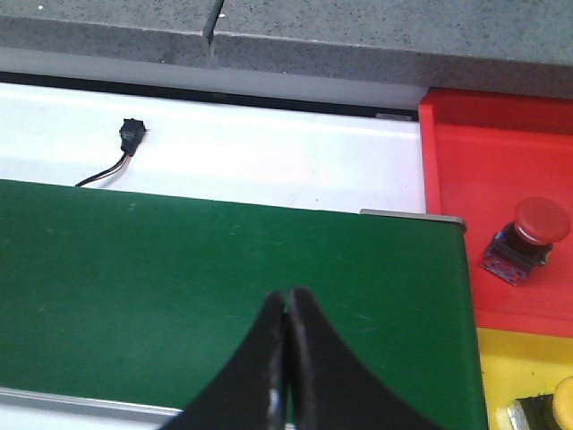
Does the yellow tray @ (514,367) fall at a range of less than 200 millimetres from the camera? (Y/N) N
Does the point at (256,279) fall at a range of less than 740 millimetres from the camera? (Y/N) Y
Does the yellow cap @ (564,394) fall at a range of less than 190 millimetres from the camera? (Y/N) N
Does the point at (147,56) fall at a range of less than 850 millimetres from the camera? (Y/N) Y
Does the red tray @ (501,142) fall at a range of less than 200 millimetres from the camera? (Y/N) N
